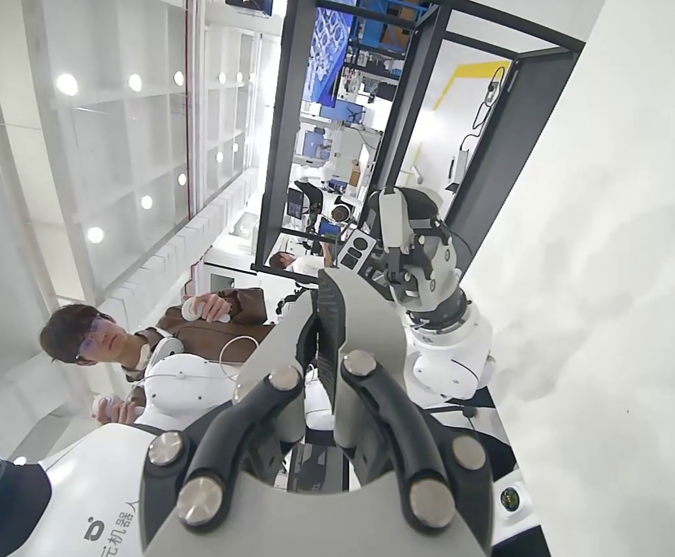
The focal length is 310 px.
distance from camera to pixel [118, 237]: 3.63m
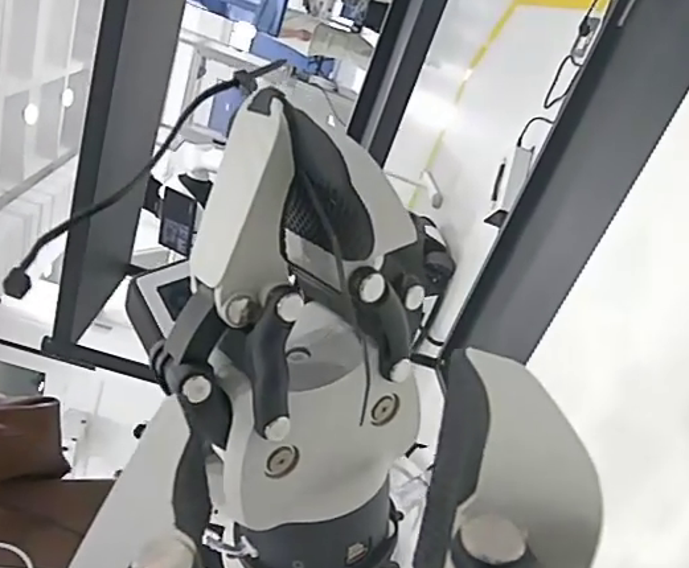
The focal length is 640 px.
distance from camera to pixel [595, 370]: 0.44m
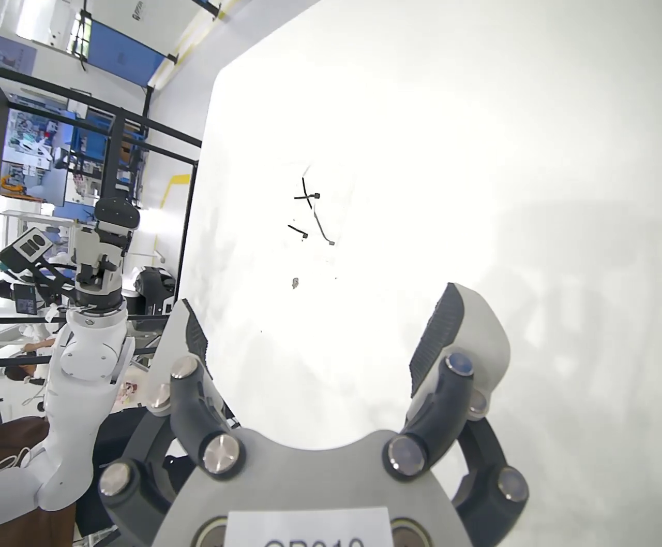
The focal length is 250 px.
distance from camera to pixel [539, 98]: 0.15m
